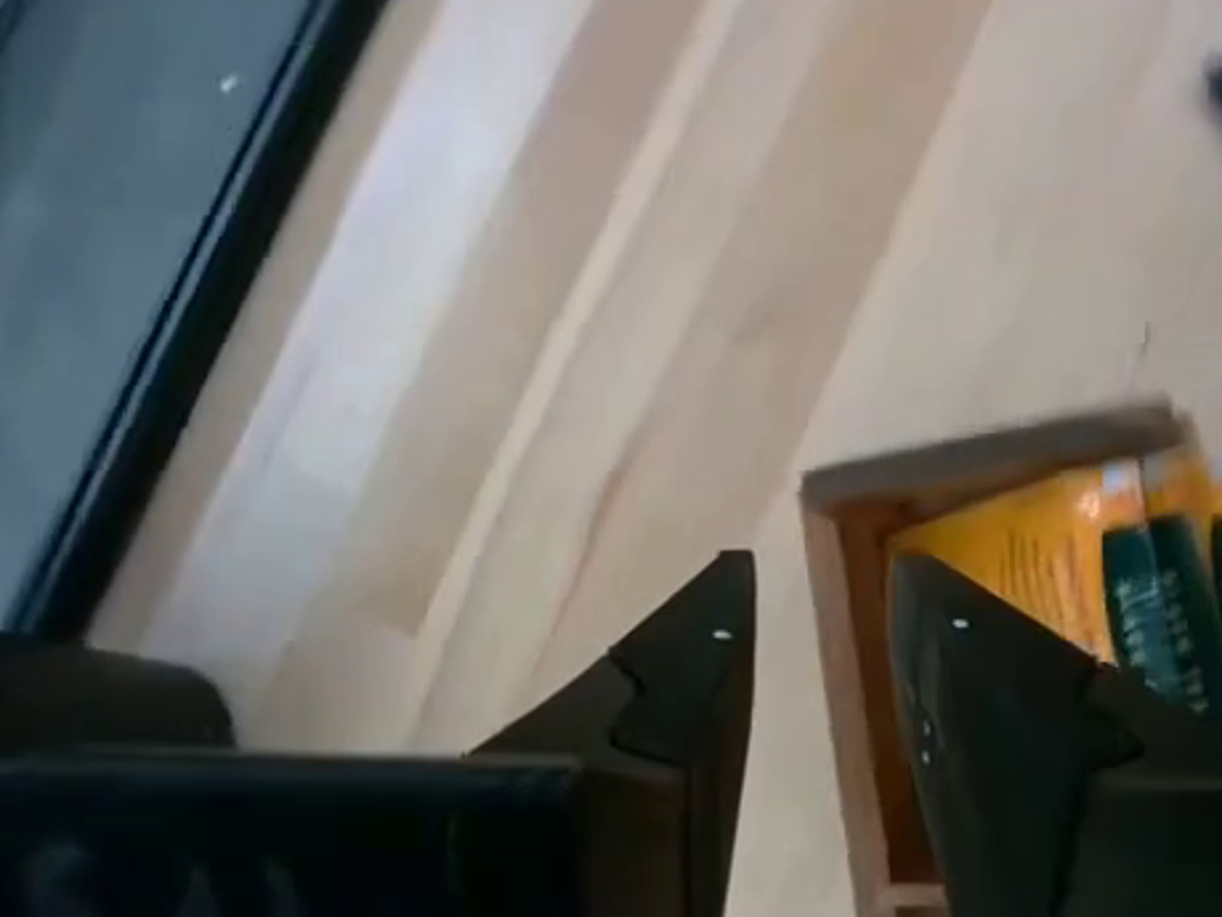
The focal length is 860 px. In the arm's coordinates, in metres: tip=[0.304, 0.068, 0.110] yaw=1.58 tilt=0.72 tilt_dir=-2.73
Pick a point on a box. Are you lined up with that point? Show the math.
Box: pixel (883, 493)
Spot straight below the gripper: (923, 659)
Gap right in the picture ≈ 0.002 m
Gap up in the picture ≈ 0.027 m
Picture right, in the arm's axes = (cos(yaw), sin(yaw)) = (cos(1.58), sin(1.58)) = (-0.009, 1.000)
Picture up, in the arm's axes = (-sin(yaw), cos(yaw)) = (-1.000, -0.009)
Move = gap right × picture right + gap up × picture up = 0.002 × (-0.009, 1.000) + 0.027 × (-1.000, -0.009) = (-0.027, 0.002) m
Target = tip + move = (0.304, 0.068) + (-0.027, 0.002) = (0.277, 0.070) m
Length of the move = √((-0.027)² + 0.002²) = 0.027 m
Lined up (within 0.02 m)? 0.027 ≥ 0.02, so no
